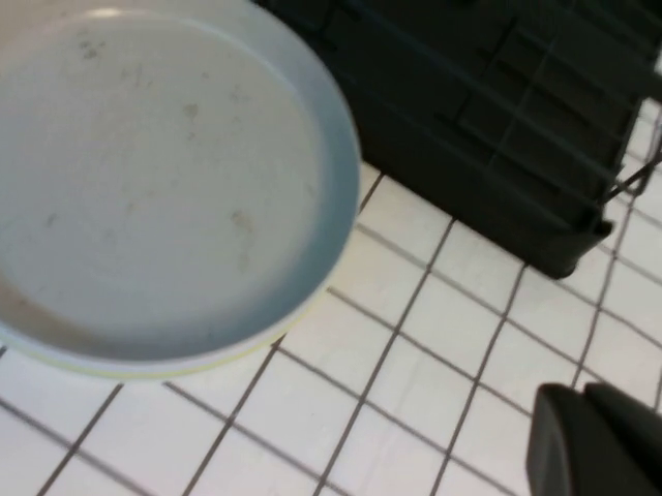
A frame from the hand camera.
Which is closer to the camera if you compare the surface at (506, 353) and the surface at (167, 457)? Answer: the surface at (167, 457)
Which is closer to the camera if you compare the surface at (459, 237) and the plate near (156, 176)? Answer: the plate near (156, 176)
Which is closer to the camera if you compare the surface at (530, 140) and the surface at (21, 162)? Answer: the surface at (21, 162)
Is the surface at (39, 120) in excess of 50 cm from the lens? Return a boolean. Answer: false
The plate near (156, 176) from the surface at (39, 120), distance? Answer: 5.9 cm
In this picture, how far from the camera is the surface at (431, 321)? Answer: 34.2 cm
